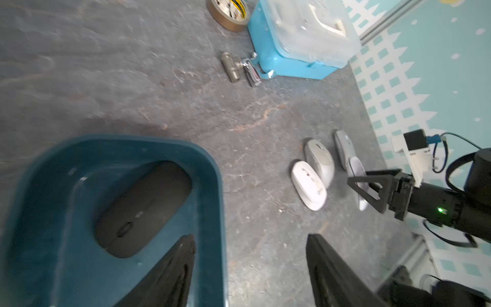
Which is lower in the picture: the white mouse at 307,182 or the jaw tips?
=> In the picture, the jaw tips appear lower than the white mouse at 307,182.
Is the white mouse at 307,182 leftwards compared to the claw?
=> no
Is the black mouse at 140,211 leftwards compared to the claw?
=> yes
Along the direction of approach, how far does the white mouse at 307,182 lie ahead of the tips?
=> 0.217 metres in the pointing direction.
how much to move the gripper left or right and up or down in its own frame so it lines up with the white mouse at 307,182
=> Aligning the claw with the white mouse at 307,182 in the end effector's frame takes 0.120 metres right and 0.125 metres down.
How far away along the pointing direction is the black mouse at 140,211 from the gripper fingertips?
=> Still 0.081 metres.
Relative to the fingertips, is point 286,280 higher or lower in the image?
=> Point 286,280 is lower in the image.
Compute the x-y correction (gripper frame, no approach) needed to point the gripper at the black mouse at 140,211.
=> It's 0.121 metres left and 0.059 metres down in the gripper's frame.
